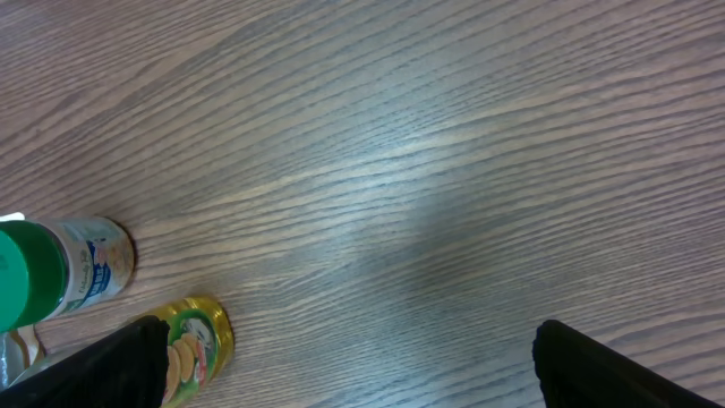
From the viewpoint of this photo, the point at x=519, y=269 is 25.0 centimeters away.
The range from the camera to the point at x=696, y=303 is 23.5 centimeters.
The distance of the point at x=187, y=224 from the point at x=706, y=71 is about 37.2 centimeters.
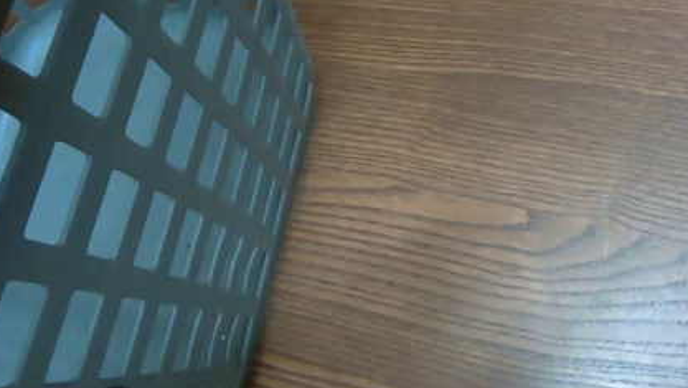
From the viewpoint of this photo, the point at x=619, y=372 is 27.8 centimeters away.
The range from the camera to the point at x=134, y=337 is 19.7 centimeters.
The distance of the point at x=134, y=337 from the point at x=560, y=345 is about 22.2 centimeters.
